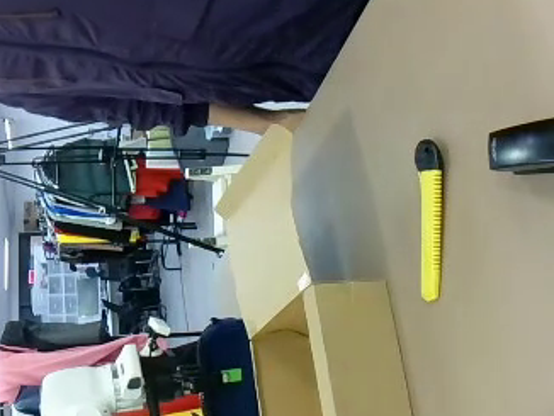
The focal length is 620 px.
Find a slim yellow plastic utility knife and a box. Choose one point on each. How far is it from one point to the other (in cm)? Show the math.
Slim yellow plastic utility knife: pixel (427, 157), depth ≈ 51.9 cm
Box: pixel (325, 345), depth ≈ 58.6 cm
Difference across the image ≈ 18.9 cm
Depth difference = 58.6 - 51.9 = 6.7 cm
Distance = √(difference across the image² + depth difference²) = √(18.9² + 6.7²) = 20.1 cm
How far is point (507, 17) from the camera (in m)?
0.416
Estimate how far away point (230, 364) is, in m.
1.090
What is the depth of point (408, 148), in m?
0.574
